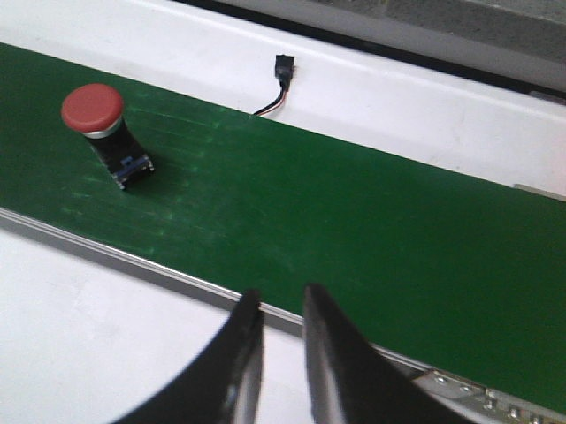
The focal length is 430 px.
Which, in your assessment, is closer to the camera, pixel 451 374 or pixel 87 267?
pixel 451 374

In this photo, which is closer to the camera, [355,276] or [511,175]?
[355,276]

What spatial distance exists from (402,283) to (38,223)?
0.267 metres

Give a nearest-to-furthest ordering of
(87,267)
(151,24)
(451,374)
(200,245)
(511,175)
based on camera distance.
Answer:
1. (451,374)
2. (200,245)
3. (87,267)
4. (511,175)
5. (151,24)

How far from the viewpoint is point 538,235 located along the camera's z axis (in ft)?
1.035

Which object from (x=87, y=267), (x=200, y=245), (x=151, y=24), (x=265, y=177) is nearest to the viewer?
(x=200, y=245)

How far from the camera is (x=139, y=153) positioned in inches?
12.29

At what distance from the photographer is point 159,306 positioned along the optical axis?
0.362 meters

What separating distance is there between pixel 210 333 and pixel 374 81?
12.07 inches

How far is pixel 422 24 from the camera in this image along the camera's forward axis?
1.410ft

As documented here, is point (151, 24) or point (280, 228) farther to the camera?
point (151, 24)

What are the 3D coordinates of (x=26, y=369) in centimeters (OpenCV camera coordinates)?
(-19.6, 13.0, 33.9)

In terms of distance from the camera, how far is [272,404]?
0.330m

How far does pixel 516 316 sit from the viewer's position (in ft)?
0.949

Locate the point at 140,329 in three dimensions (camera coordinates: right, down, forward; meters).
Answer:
(-0.113, 0.104, 0.354)

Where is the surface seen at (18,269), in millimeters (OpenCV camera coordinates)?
(-224, 58, 376)

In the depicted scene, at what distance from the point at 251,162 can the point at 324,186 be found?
0.199 ft

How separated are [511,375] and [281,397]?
0.160 metres

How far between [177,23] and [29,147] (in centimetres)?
24.3

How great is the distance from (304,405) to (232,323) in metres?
0.272

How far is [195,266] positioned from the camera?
0.305 m

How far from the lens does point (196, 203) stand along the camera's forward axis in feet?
1.075

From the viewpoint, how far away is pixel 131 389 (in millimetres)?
334
